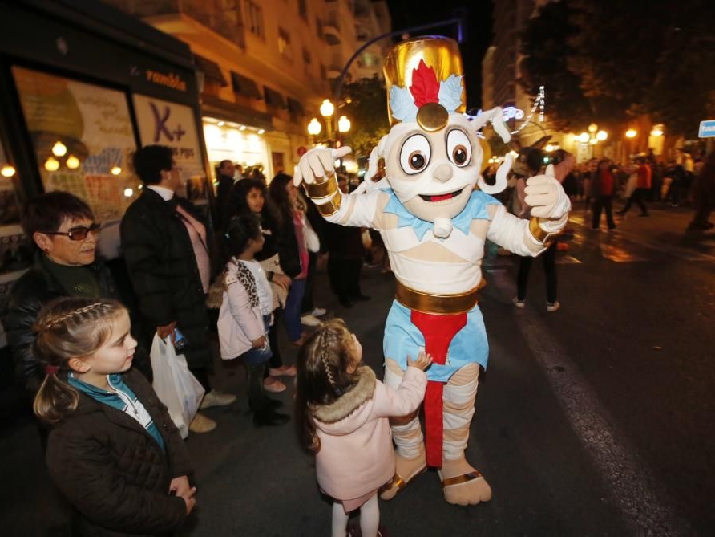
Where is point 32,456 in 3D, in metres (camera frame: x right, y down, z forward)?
(-2.31, 1.33, 2.99)

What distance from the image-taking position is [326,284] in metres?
6.88

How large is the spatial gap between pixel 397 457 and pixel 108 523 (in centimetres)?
160

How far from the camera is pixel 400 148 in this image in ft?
6.85

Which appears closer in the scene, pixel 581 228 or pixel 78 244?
pixel 78 244

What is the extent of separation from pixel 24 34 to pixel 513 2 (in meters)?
62.2

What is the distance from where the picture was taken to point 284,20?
57.7 feet

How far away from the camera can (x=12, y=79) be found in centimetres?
380

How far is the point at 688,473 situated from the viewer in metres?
2.38

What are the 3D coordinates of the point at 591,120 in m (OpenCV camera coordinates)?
(12.52, -7.88, 22.36)

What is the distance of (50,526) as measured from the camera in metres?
2.37

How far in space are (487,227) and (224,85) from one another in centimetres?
1146

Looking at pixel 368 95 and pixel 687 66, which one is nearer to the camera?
pixel 687 66

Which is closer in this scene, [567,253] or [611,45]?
[567,253]

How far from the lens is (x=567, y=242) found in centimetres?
898

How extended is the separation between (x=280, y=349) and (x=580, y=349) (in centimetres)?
300

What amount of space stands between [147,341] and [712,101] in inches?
647

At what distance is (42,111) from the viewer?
4.13 meters

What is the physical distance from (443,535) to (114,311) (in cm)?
188

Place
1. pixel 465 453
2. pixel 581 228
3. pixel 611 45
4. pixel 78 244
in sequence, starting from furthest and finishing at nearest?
1. pixel 611 45
2. pixel 581 228
3. pixel 465 453
4. pixel 78 244

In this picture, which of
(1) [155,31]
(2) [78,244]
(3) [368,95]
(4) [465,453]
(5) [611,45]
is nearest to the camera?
(2) [78,244]

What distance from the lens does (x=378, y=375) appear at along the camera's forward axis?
12.6ft

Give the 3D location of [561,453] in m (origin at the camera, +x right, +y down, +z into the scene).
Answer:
(1.28, 1.16, 2.63)
